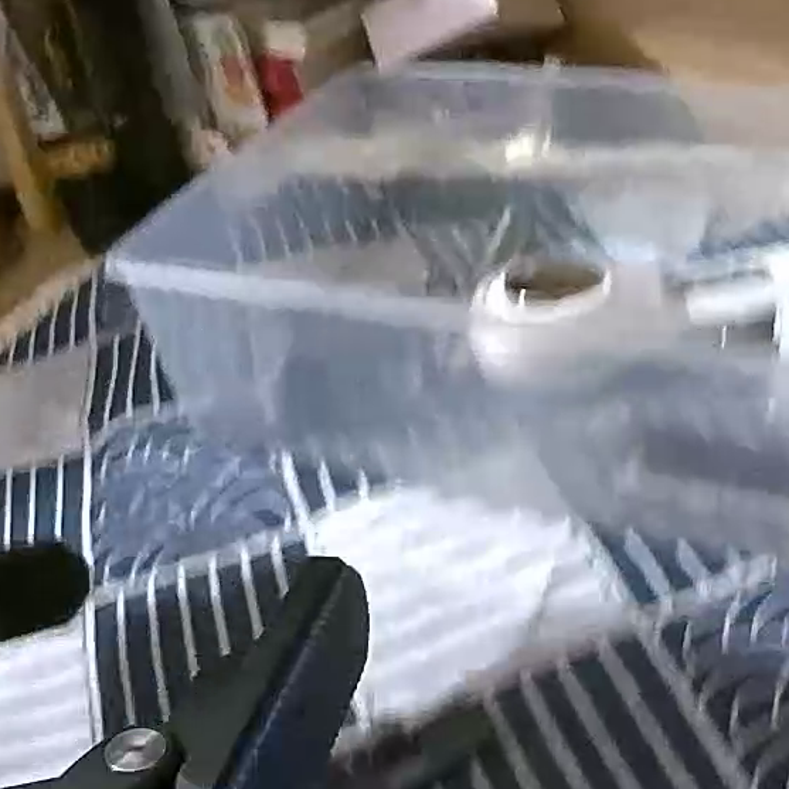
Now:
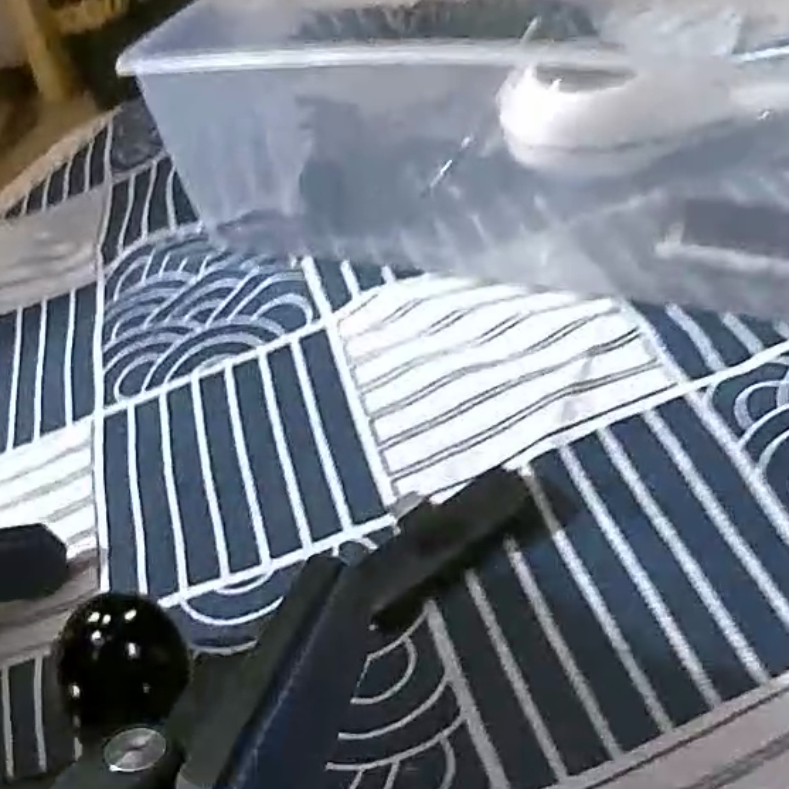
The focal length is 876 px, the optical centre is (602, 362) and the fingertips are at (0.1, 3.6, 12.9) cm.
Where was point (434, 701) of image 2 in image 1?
out of view
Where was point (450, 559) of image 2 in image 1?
[419, 777]
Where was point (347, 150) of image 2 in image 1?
[325, 349]
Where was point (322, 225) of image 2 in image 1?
[299, 423]
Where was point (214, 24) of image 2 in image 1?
[198, 216]
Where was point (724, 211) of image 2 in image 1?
[682, 442]
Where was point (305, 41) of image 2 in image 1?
[285, 230]
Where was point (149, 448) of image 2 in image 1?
[139, 641]
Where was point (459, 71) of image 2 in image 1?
[433, 271]
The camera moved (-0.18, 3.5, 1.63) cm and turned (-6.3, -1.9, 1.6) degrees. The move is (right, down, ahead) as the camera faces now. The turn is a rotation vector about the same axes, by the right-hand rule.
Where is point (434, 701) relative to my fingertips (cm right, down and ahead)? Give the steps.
Same point in image 1: out of view, so can't triangulate
Estimated depth ≈ 15.5 cm
Right of the camera ≈ -3.2 cm
Down from the camera ≈ 6.4 cm
Offset = (right, down, depth) - fingertips = (-3.2, 6.4, 15.5) - (0.1, 3.6, 12.9) = (-3.3, 2.8, 2.6) cm
Would closing now pinch that exact spot? no
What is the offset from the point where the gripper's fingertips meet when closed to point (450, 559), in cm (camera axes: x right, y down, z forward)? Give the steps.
Same point in image 1: (419, 777)
Lens distortion: too large to triangulate
Estimated depth ≈ 17.7 cm
Right of the camera ≈ -3.2 cm
Down from the camera ≈ 4.1 cm
Offset = (right, down, depth) - fingertips = (-3.2, 4.1, 17.7) - (0.1, 3.6, 12.9) = (-3.3, 0.5, 4.8) cm
Would closing now pinch that exact spot? no
